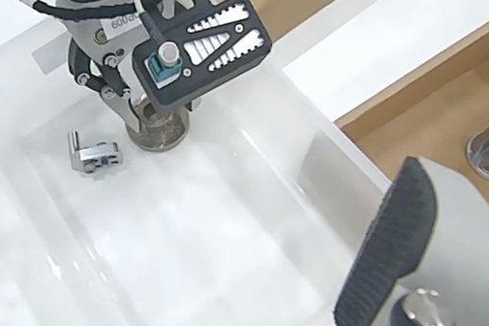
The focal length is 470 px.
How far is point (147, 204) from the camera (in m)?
0.379
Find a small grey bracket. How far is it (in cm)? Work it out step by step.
Position in the image: (89, 160)
Opposite edges: (69, 149), (120, 163)
Apparent span = √((120 - 69)² + (163 - 149)²) = 53 px
Actual span ≈ 4.4 cm
Depth = focal length · actual span / apparent span = 470 · 4.4 / 53 = 39.0 cm
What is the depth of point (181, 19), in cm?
23.4
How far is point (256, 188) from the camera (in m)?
0.376
